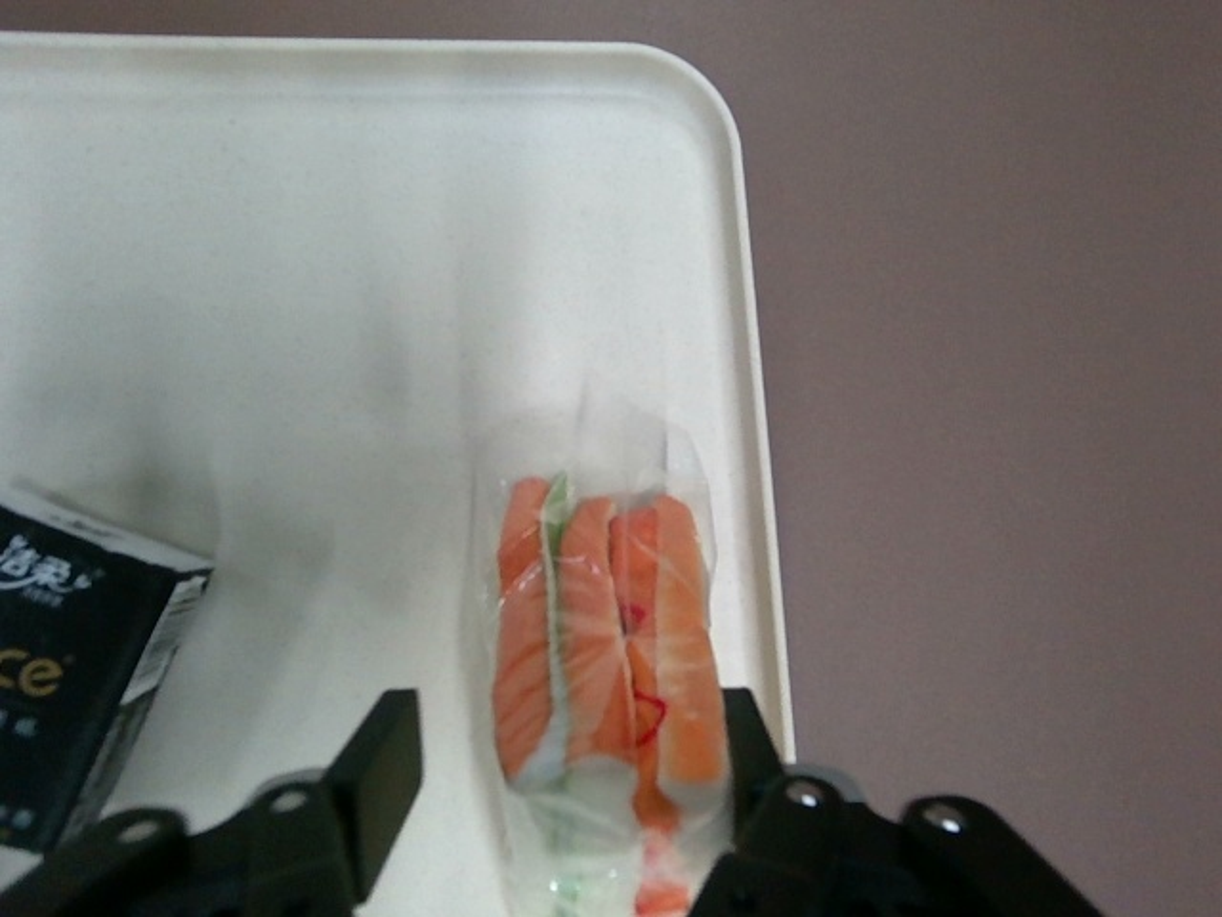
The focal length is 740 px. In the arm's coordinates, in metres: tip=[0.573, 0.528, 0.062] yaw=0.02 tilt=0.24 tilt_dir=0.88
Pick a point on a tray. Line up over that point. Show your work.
Tray: pixel (736, 287)
Spot straight below the gripper: (573, 712)
Offset right in the picture ≈ 0.058 m
Offset up in the picture ≈ 0.111 m
Picture right, in the arm's axes = (cos(yaw), sin(yaw)) = (cos(0.02), sin(0.02)) = (1.000, 0.020)
Picture up, in the arm's axes = (-sin(yaw), cos(yaw)) = (-0.020, 1.000)
Move = offset right × picture right + offset up × picture up = 0.058 × (1.000, 0.020) + 0.111 × (-0.020, 1.000) = (0.056, 0.112) m
Goal = tip + move = (0.573, 0.528) + (0.056, 0.112) = (0.629, 0.640) m
Distance to move = √(0.056² + 0.112²) = 0.125 m
Lined up to begin with (within 0.02 m)? 0.125 ≥ 0.02, so no
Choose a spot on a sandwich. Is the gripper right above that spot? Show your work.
Sandwich: pixel (602, 660)
Spot straight below the gripper: (573, 712)
Offset right in the picture ≈ 0.006 m
Offset up in the picture ≈ 0.012 m
Picture right, in the arm's axes = (cos(yaw), sin(yaw)) = (cos(0.02), sin(0.02)) = (1.000, 0.020)
Picture up, in the arm's axes = (-sin(yaw), cos(yaw)) = (-0.020, 1.000)
Move = offset right × picture right + offset up × picture up = 0.006 × (1.000, 0.020) + 0.012 × (-0.020, 1.000) = (0.006, 0.012) m
Goal = tip + move = (0.573, 0.528) + (0.006, 0.012) = (0.579, 0.540) m
Distance to move = √(0.006² + 0.012²) = 0.013 m
Lined up (within 0.02 m)? 0.013 < 0.02, so yes
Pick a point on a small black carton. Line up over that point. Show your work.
Small black carton: pixel (77, 660)
Spot straight below the gripper: (573, 712)
Offset right in the picture ≈ -0.114 m
Offset up in the picture ≈ 0.009 m
Picture right, in the arm's axes = (cos(yaw), sin(yaw)) = (cos(0.02), sin(0.02)) = (1.000, 0.020)
Picture up, in the arm's axes = (-sin(yaw), cos(yaw)) = (-0.020, 1.000)
Move = offset right × picture right + offset up × picture up = -0.114 × (1.000, 0.020) + 0.009 × (-0.020, 1.000) = (-0.114, 0.007) m
Goal = tip + move = (0.573, 0.528) + (-0.114, 0.007) = (0.459, 0.535) m
Distance to move = √((-0.114)² + 0.007²) = 0.114 m
Lined up to begin with (within 0.02 m)? 0.114 ≥ 0.02, so no
